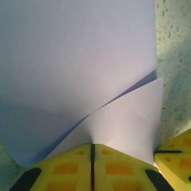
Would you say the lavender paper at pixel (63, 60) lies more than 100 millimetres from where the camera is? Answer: no
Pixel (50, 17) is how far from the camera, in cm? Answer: ~6.2 centimetres
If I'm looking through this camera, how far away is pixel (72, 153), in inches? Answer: ~3.0 inches
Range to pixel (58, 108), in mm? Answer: ~75 millimetres
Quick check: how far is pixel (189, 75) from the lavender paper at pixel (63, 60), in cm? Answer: ~12.1 centimetres
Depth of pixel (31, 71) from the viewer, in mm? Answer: ~64 millimetres
